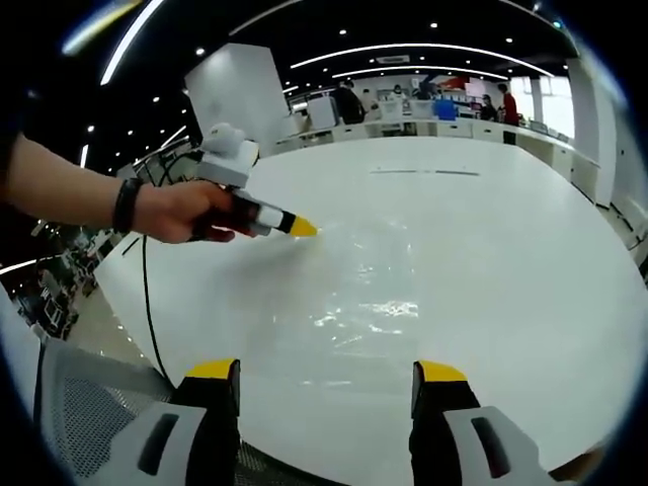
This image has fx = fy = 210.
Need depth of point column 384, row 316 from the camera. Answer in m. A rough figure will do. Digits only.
0.19
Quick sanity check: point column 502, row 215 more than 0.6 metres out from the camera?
no
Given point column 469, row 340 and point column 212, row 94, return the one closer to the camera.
point column 469, row 340
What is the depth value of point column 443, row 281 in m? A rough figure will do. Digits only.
0.20
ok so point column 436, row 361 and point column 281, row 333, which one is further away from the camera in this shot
point column 281, row 333
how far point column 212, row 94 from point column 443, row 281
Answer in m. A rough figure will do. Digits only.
2.89
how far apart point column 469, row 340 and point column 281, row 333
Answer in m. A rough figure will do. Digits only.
0.17
